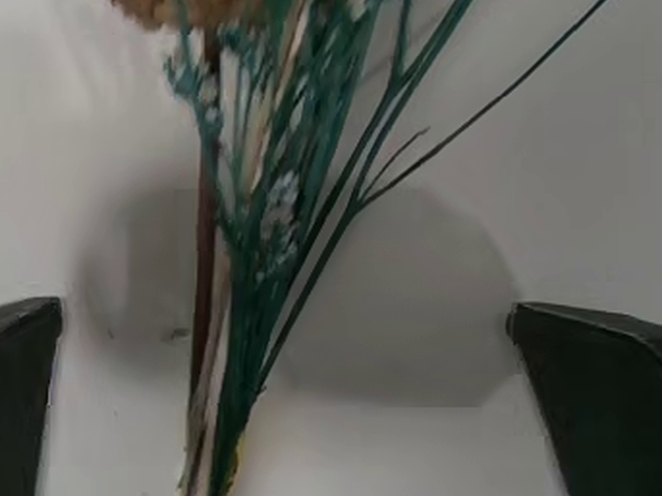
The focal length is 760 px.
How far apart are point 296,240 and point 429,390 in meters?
0.034

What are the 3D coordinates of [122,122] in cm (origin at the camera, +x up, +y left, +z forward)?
(1.9, 3.1, 11.1)

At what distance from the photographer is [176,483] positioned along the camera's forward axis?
4.54 inches

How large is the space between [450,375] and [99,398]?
0.173 feet

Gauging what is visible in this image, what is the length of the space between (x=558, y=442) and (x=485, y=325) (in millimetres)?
22

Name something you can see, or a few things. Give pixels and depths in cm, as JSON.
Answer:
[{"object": "grey-green bouquet", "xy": [255, 273], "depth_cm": 9.7}]

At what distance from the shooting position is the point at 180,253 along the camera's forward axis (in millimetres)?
113

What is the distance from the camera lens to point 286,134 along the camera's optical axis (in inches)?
3.81

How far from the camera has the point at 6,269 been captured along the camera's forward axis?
112 mm

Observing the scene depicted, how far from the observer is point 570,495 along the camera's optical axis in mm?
97

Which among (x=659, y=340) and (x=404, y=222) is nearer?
(x=659, y=340)

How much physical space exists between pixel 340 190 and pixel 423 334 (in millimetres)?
25

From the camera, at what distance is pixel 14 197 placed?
11.1 cm

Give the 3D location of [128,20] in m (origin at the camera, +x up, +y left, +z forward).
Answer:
(0.034, 0.030, 0.110)

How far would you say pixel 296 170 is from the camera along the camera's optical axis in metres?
0.097

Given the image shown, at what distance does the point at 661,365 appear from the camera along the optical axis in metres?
0.080
